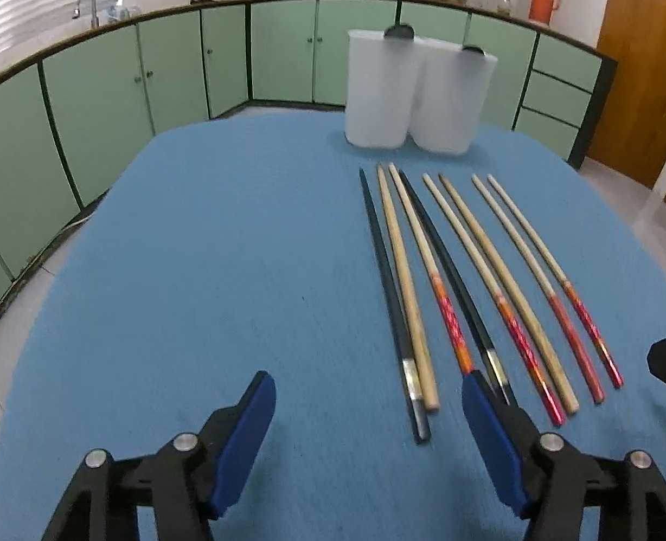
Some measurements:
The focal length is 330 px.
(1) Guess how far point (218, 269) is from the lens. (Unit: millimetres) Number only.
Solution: 216
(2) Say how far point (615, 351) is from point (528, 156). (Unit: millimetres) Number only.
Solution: 313
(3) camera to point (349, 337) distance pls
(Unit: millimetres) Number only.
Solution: 178
